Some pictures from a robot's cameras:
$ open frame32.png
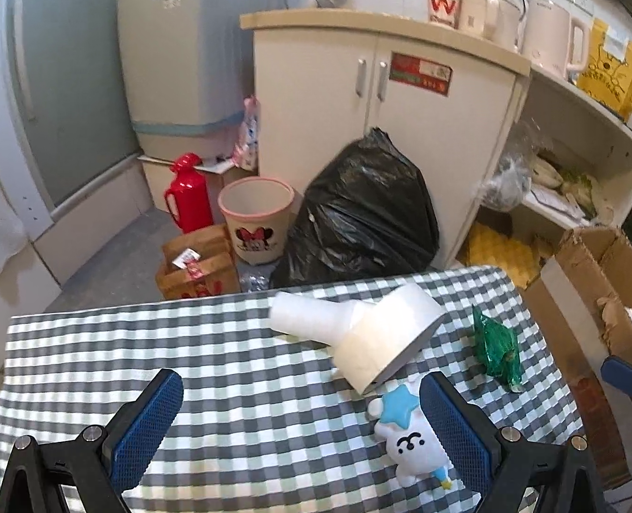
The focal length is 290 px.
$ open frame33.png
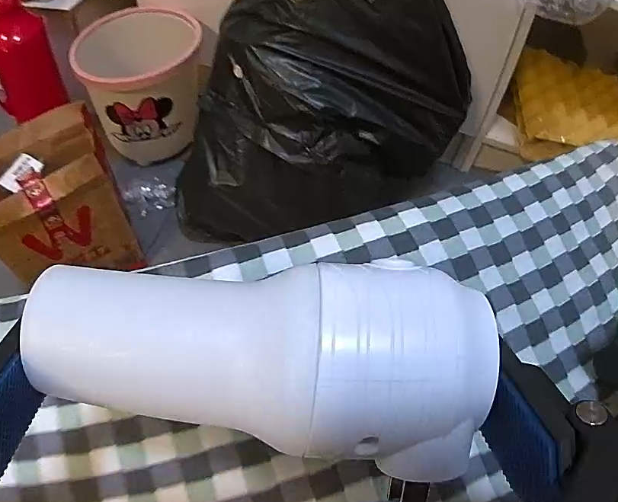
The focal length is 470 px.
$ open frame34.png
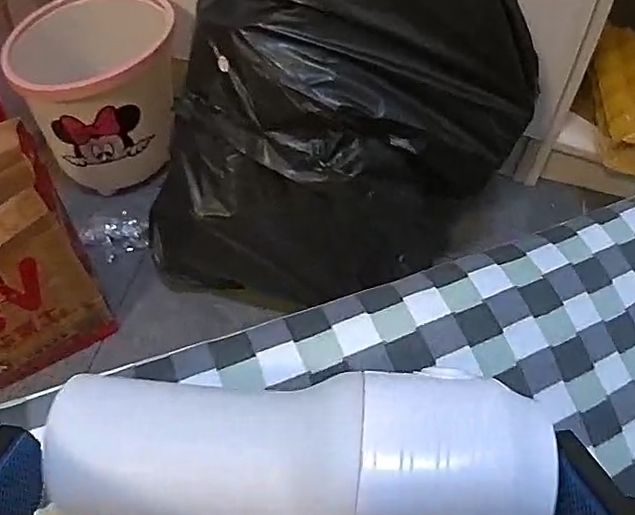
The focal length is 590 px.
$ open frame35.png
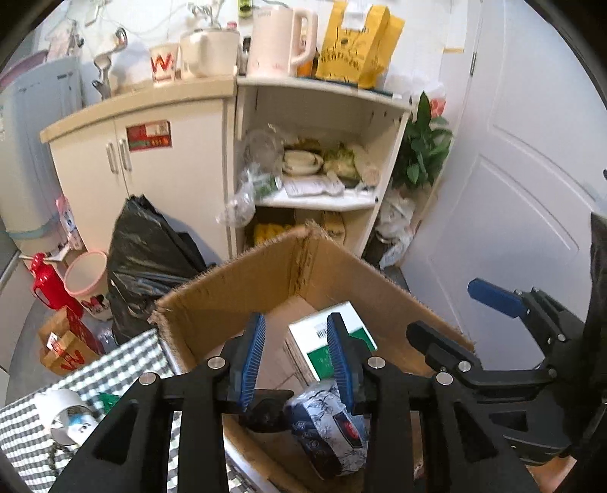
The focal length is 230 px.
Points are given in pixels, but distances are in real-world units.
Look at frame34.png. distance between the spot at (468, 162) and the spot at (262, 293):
28.7 cm.
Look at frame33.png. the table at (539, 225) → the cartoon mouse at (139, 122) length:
69.8 cm.
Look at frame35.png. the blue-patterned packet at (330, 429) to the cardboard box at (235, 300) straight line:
19.2 cm.
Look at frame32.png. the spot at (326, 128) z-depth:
75.8 cm.
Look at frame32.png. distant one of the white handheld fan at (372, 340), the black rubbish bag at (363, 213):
The black rubbish bag.
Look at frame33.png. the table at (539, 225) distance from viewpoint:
20.0 cm.
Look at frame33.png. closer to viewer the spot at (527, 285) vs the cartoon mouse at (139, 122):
The spot at (527, 285).
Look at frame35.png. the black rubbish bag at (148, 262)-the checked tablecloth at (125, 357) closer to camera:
The checked tablecloth.
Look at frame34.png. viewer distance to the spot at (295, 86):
56.9 cm.
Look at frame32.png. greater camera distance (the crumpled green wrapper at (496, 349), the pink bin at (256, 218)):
The pink bin.
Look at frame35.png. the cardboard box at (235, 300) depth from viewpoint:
28.7 cm.
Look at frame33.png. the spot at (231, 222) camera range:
71.6 cm.
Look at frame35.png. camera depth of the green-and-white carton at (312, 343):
26.2 cm.
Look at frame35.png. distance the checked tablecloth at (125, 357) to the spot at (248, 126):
66.8 cm.
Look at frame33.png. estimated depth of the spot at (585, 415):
7.6 cm.
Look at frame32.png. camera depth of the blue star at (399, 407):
15.3 cm.
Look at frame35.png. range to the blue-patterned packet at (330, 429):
20.0 cm.
